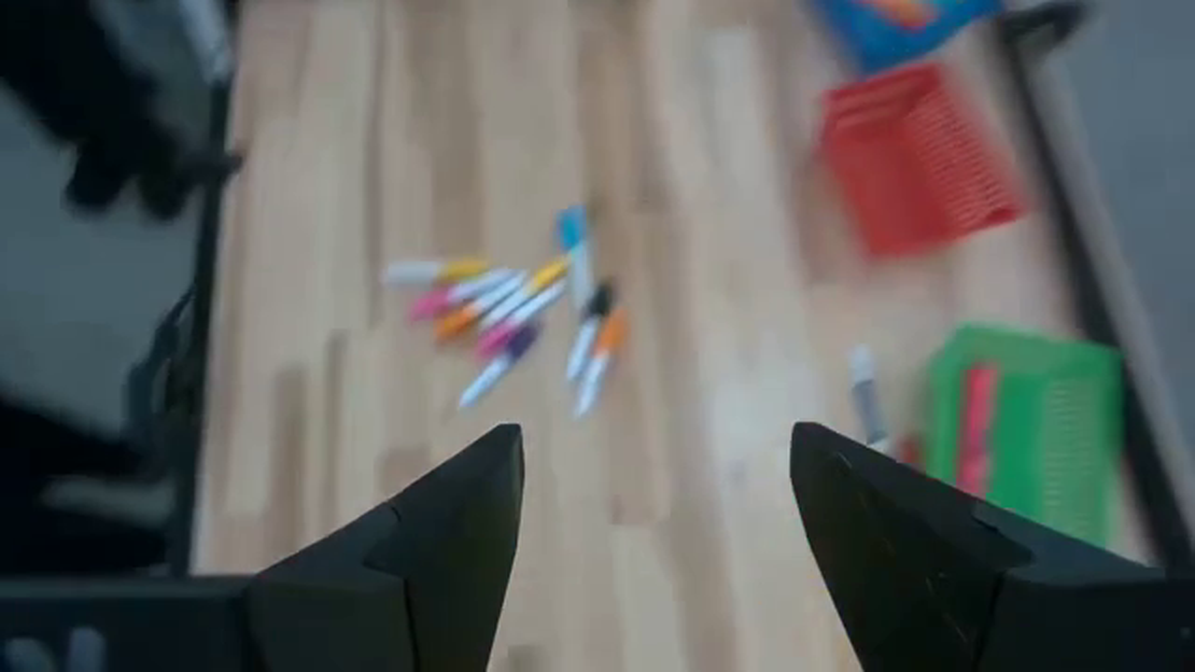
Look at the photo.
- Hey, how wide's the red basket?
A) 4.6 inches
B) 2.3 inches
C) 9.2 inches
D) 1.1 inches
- A
